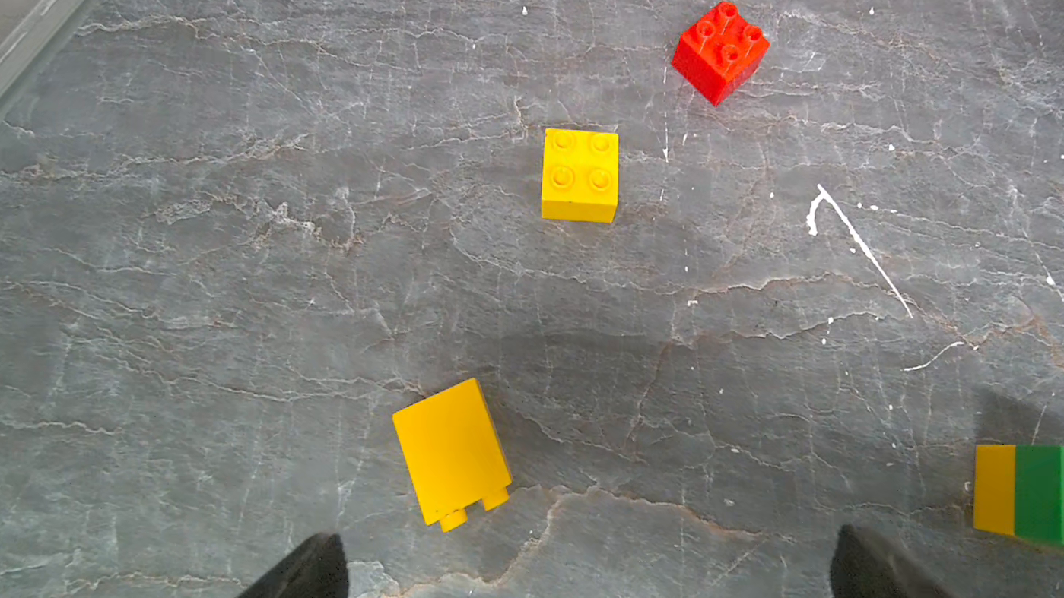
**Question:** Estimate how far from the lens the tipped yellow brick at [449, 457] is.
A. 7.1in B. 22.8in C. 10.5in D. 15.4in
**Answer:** A

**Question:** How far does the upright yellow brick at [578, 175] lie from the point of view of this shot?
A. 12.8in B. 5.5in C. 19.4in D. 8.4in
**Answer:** D

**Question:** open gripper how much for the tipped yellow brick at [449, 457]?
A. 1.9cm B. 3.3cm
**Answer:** B

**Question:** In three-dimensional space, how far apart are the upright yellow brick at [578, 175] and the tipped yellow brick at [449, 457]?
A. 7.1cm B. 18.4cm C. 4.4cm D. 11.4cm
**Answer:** D

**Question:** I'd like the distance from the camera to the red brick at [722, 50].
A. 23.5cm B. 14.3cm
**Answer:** A

